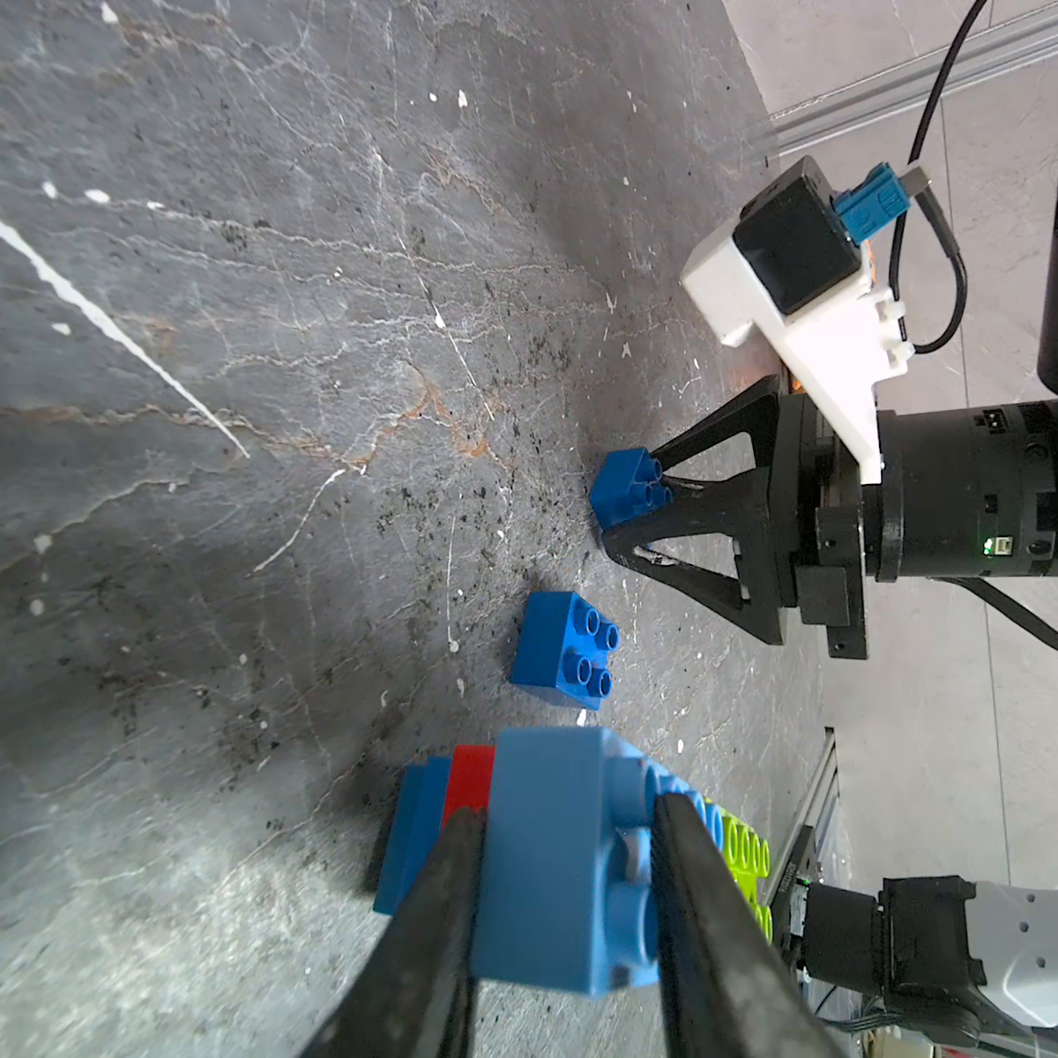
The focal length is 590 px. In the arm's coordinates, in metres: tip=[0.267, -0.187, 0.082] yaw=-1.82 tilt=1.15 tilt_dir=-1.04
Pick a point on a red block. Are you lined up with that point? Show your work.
Red block: pixel (473, 758)
Where the gripper would land if lowered straight down: (566, 841)
Gap right in the picture: about 0.016 m (measured in the arm's xy plane; from this camera angle, the point appears left of the landing spot)
Gap up in the picture: about 0.007 m
Picture right, in the arm's axes = (cos(yaw), sin(yaw)) = (cos(-1.82), sin(-1.82)) = (-0.247, -0.969)
Picture up, in the arm's axes = (-sin(yaw), cos(yaw)) = (0.969, -0.247)
Move = gap right * picture right + gap up * picture up = 0.016 * (-0.247, -0.969) + 0.007 * (0.969, -0.247) = (0.003, -0.017) m
Goal = tip + move = (0.267, -0.187) + (0.003, -0.017) = (0.270, -0.204) m
Length of the move = sqrt(0.003^2 + (-0.017)^2) = 0.017 m
Lined up (within 0.02 m)? 0.017 < 0.02, so yes
